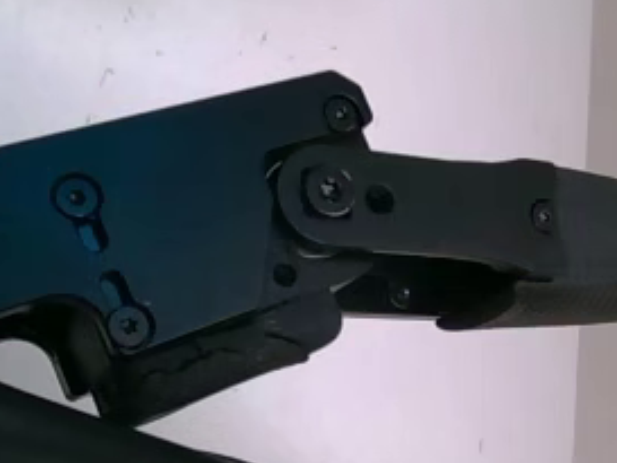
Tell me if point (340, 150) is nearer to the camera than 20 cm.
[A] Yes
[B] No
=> [A]
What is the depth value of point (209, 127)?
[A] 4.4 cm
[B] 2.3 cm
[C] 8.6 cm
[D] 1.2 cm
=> [C]
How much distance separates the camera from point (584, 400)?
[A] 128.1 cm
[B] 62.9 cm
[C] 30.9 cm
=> [B]
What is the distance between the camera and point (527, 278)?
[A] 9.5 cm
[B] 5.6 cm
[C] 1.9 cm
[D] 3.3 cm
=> [A]
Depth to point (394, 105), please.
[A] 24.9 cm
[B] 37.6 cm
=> [B]
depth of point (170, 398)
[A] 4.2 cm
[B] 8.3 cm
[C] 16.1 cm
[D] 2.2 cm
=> [B]
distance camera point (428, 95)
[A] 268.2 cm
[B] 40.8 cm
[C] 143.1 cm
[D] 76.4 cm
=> [B]
